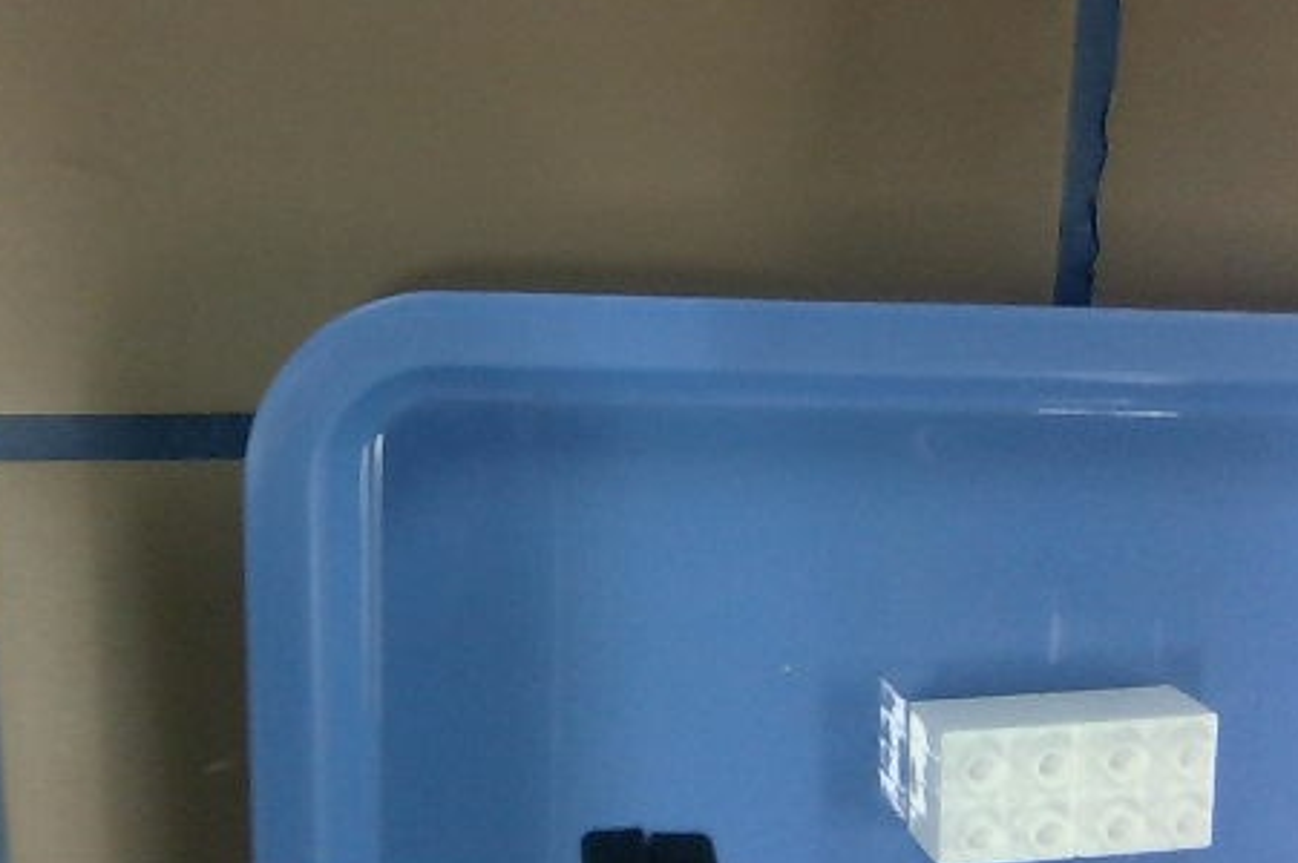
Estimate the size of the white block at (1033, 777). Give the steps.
Actual size ≈ 6.7 cm
Opposite edges: (911, 785), (1213, 766)
Size in the image = √((1213 − 911)² + (785 − 766)²) = 303 px
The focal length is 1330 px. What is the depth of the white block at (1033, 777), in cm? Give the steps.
Depth = focal length × actual size ÷ size in the image = 1330 × 6.7 ÷ 303 = 29.4 cm
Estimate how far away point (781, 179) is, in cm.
28.3
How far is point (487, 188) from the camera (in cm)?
27.6
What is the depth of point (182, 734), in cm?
29.0
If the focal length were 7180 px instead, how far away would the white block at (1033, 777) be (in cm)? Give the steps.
Depth = focal length × actual size ÷ size in the image = 7180 × 6.7 ÷ 303 = 158.8 cm
